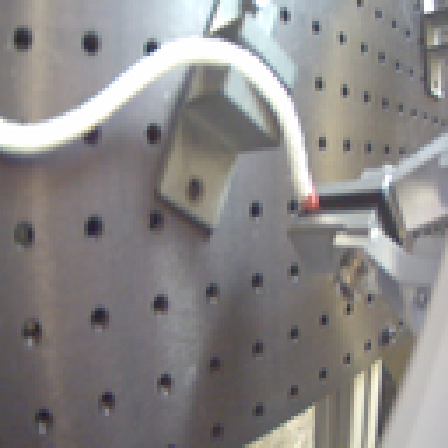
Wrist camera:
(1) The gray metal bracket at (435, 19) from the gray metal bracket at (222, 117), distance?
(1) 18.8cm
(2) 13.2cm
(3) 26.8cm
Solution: (3)
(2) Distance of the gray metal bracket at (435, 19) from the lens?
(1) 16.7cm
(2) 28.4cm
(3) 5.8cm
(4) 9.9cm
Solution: (2)
